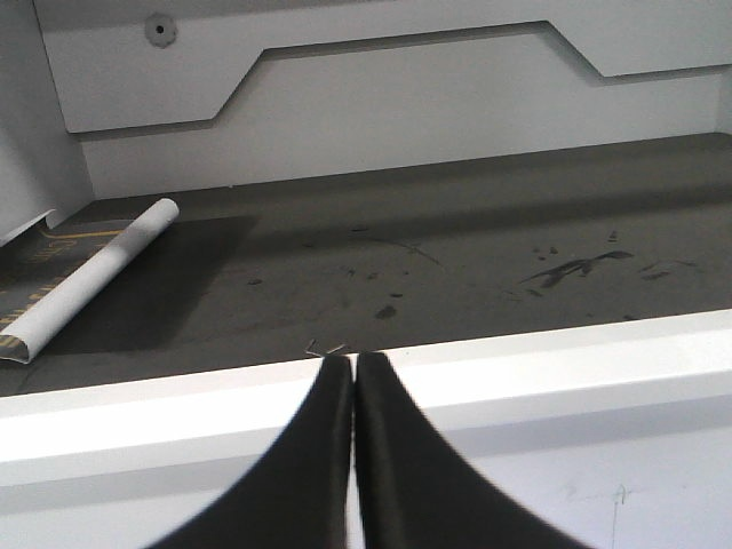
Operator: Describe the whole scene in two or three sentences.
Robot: A dark, flat surface with some marks and smudges sits between a pale back panel and a white front edge. A white roll or tube lies at the left end. A dark, pointed shape rises from the bottom edge of the photo in front of the white edge.
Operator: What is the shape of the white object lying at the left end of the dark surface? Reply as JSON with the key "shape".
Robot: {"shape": "cylinder"}
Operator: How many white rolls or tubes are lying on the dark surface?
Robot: There is one white roll on the dark surface.
Operator: Tell me the distance from the camera to the white counter lip at (515, 366). I need it in centimeters. Roughly is fine.
Robot: roughly 37 cm
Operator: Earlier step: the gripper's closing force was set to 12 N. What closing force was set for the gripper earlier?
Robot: 12 N
